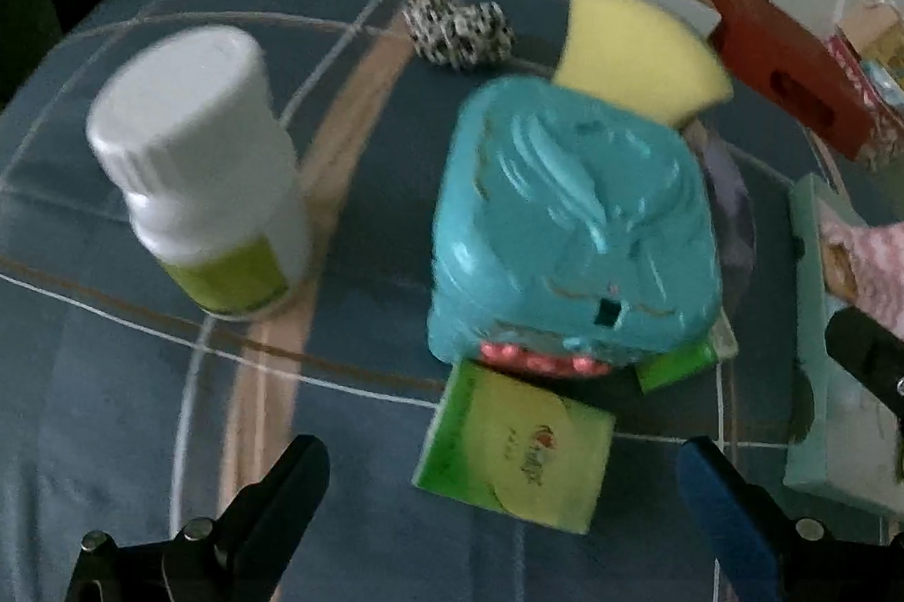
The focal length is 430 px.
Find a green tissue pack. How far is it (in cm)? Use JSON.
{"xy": [523, 451], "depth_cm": 13.8}
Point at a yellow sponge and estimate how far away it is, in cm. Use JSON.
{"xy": [630, 55], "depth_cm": 13.6}
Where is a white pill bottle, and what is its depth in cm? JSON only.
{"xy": [185, 133], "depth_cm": 6.6}
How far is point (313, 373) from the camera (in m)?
0.148
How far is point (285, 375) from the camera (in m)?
0.145
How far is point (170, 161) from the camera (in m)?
0.068
